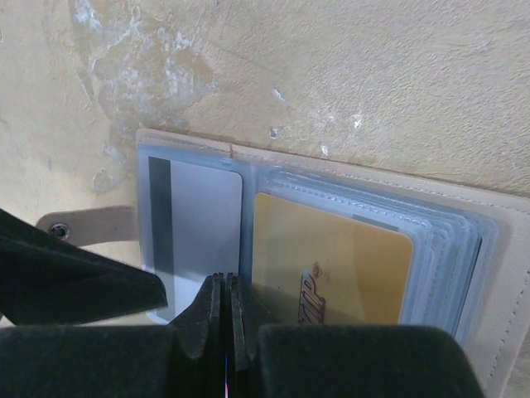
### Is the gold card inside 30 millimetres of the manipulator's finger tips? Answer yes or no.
no

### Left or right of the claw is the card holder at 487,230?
right

